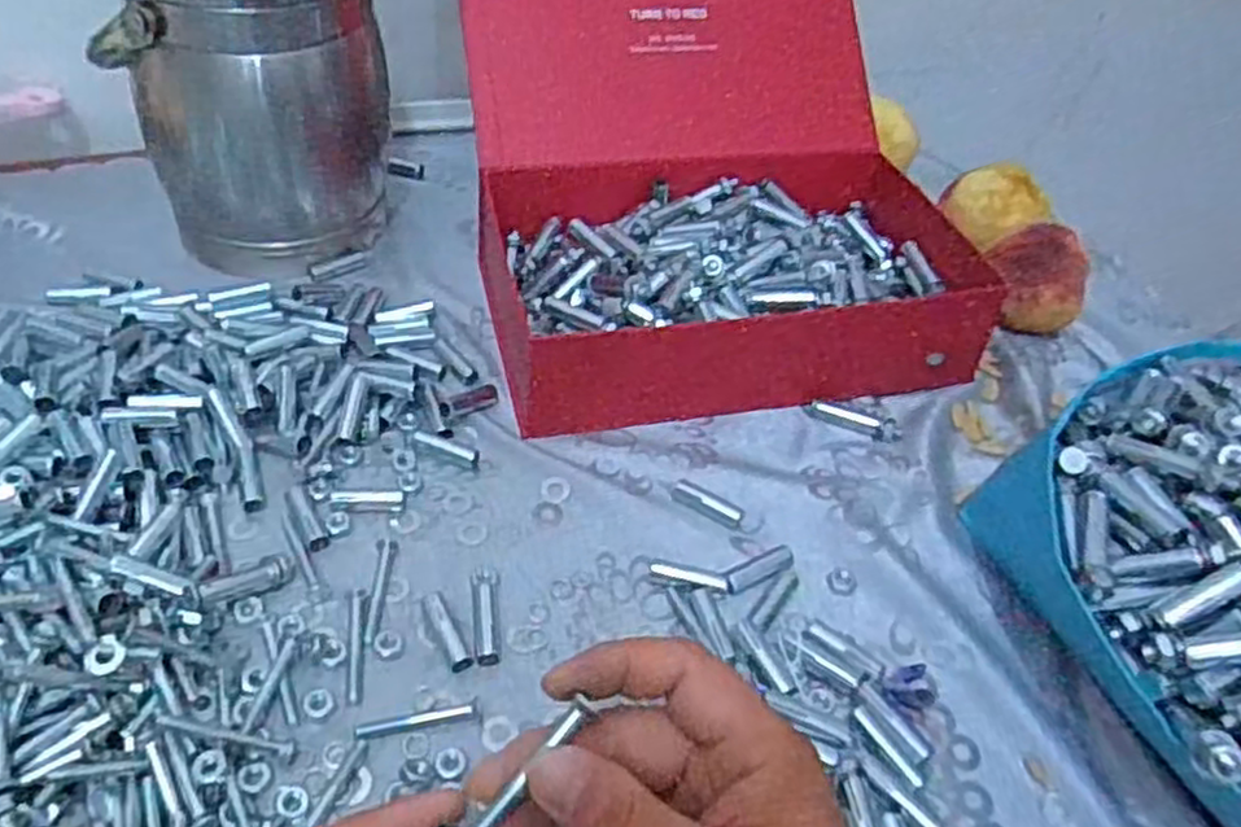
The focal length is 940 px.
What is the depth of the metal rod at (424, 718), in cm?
41.2
